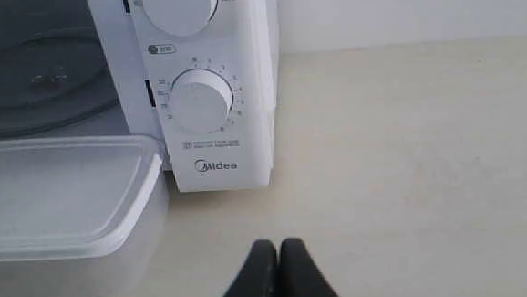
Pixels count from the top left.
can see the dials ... Yes.
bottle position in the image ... Not in frame.
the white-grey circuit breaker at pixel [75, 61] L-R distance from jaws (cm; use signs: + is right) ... White-grey circuit breaker not visible.
